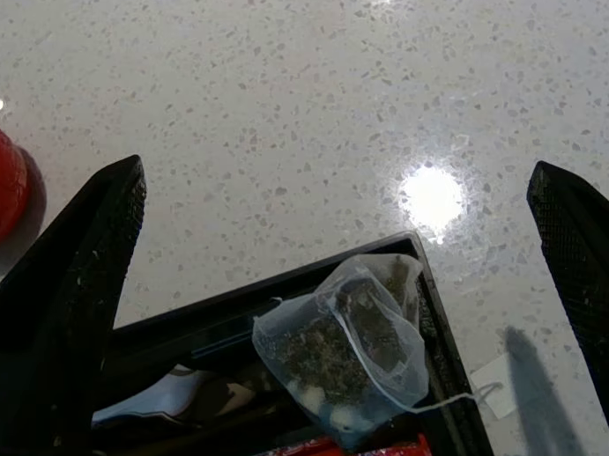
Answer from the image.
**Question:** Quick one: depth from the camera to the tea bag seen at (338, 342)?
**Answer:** 14.9 centimeters

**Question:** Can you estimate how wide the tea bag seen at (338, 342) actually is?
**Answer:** 4.1 centimeters

